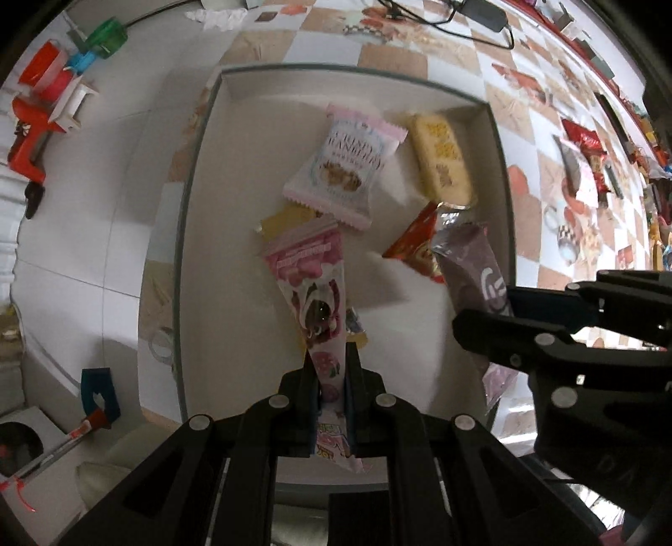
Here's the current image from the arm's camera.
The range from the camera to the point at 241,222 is 5.8 inches.
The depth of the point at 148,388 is 5.8 inches.
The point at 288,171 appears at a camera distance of 5.8 inches.
